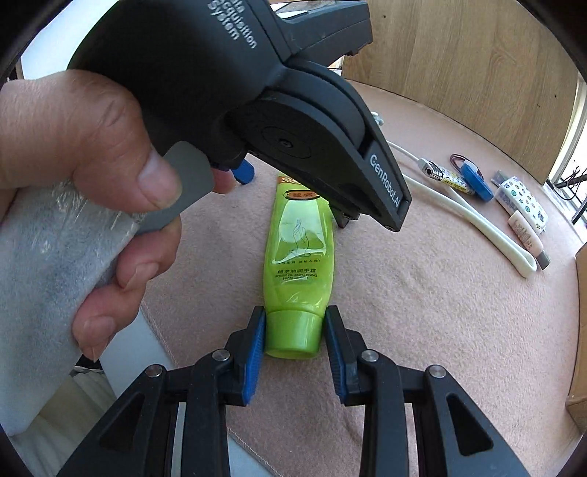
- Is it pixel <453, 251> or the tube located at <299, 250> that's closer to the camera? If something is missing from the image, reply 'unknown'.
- The tube located at <299, 250>.
